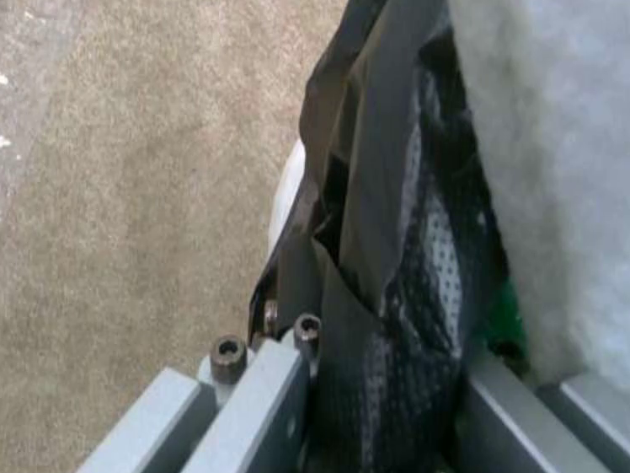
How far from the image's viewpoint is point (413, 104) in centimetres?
7.3

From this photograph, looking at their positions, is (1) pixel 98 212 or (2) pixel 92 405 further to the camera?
(1) pixel 98 212

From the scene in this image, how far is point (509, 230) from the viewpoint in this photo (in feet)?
0.26

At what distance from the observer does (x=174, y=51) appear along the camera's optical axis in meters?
0.46

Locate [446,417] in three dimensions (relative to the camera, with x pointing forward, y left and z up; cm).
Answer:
(8.0, -2.5, -2.6)

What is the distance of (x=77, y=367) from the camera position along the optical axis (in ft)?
1.09

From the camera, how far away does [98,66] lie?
41.6 centimetres

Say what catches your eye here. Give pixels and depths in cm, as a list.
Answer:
- crinkled black bag (392, 265): 7.4 cm

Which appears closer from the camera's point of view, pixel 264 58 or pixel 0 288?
pixel 0 288

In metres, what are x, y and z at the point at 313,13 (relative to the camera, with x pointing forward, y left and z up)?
(0.574, 0.002, 0.234)

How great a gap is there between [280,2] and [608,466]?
558mm

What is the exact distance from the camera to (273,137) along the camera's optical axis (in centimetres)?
48.1

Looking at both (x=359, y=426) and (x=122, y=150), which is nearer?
(x=359, y=426)

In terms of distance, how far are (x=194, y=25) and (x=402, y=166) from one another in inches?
18.55

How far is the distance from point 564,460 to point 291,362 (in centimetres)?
4.7

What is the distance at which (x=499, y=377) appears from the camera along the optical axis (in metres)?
0.08

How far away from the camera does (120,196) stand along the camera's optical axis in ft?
1.27

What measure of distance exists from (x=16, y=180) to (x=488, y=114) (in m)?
0.41
